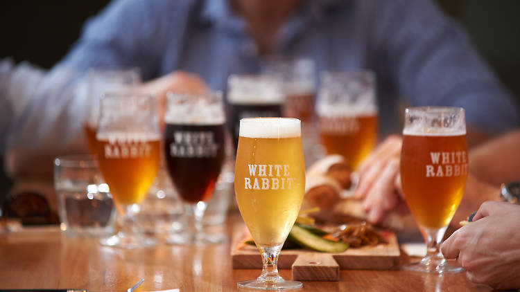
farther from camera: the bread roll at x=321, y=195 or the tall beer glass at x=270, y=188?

The bread roll

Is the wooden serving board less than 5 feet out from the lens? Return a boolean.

True

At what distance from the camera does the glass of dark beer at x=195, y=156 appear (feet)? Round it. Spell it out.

Four feet

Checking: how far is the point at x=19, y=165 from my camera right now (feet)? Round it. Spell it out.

Six feet

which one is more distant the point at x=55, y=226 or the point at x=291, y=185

The point at x=55, y=226

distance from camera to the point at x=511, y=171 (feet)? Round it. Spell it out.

Five feet

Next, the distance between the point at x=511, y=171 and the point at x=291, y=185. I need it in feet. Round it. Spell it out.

Two feet

